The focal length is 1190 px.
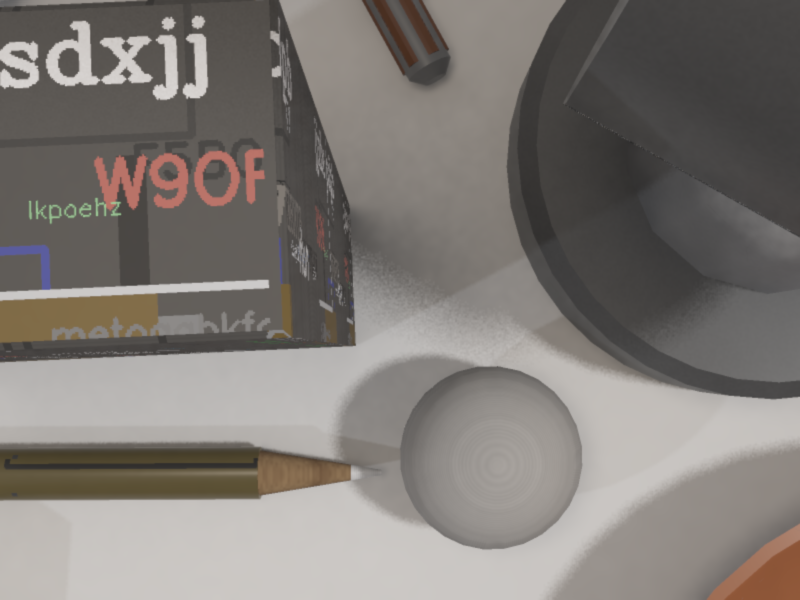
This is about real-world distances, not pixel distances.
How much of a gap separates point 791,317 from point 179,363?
5.87 inches

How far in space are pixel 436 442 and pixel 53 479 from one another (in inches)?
3.78

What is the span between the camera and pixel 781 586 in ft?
0.92

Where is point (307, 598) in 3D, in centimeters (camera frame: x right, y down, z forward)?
(-2.3, 7.5, 29.9)

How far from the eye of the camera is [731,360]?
26.7 centimetres

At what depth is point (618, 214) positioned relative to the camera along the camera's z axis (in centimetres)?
26.8

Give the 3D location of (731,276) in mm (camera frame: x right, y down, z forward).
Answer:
(72, -5, 257)

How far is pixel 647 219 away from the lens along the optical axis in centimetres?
26.8

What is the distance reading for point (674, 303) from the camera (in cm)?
26.7

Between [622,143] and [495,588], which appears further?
[495,588]

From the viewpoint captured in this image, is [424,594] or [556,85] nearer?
[556,85]

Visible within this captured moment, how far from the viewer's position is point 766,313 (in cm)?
26.7

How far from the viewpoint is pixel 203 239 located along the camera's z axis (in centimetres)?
12.2

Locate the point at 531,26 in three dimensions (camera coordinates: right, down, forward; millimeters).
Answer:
(34, -71, 306)

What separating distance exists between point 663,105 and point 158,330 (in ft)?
0.21

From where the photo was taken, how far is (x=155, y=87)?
123mm

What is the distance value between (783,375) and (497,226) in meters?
0.08

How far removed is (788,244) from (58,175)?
131 mm

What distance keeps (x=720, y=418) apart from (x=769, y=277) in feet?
0.22

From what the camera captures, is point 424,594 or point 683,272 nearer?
point 683,272

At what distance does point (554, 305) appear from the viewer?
302 mm
